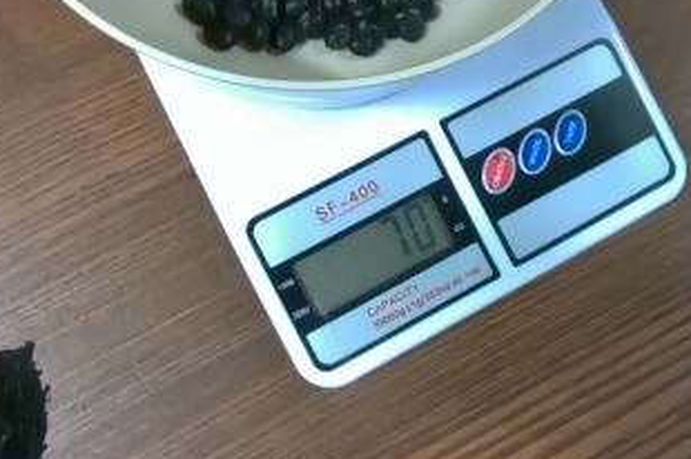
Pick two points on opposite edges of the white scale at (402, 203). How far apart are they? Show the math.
Real span ≈ 15.1 cm
Edges: (225, 231), (618, 34)
Span in the image = √((618 − 225)² + (231 − 34)²) = 440 px
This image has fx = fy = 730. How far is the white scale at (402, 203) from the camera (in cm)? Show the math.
Depth = focal length × real span ÷ span in the image = 730 × 15.1 ÷ 440 = 25.1 cm
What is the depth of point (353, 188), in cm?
24.0
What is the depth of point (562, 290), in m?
0.26
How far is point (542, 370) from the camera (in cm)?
25.5
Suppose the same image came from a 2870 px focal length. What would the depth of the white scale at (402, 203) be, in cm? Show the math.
Depth = focal length × real span ÷ span in the image = 2870 × 15.1 ÷ 440 = 98.5 cm
